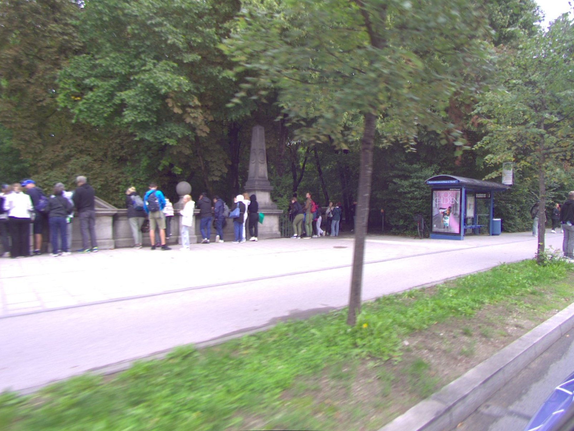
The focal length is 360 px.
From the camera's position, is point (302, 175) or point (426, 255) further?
point (302, 175)

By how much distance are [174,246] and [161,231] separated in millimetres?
684

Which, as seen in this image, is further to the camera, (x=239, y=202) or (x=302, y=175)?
(x=302, y=175)

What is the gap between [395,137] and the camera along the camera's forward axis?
15.9ft

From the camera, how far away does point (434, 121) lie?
3.16 metres

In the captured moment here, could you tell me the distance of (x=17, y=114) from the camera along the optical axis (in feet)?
49.2

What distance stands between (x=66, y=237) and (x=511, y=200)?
74.7ft

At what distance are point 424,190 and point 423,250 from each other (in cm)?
715

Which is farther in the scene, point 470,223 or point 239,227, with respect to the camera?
point 470,223

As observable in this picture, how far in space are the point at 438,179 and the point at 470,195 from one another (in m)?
4.29

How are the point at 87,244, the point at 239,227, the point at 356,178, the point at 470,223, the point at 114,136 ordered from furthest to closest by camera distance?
1. the point at 356,178
2. the point at 470,223
3. the point at 114,136
4. the point at 239,227
5. the point at 87,244

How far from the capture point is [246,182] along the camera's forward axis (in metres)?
13.3

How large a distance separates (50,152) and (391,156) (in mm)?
15598

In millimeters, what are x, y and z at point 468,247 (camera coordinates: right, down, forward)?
(5585, 942, 11077)

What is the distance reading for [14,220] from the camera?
788 centimetres

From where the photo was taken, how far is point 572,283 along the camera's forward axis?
258 inches

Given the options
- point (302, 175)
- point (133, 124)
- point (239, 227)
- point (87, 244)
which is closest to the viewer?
point (87, 244)

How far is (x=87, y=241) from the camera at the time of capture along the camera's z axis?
9.34m

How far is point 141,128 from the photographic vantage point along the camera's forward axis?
10642 mm

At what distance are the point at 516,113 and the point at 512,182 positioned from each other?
40.3ft

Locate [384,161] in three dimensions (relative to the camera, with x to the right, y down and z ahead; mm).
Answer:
(4931, -2643, 18139)

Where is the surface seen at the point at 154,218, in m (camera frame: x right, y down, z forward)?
(-3.68, 0.09, 9.80)

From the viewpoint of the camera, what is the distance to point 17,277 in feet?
20.3
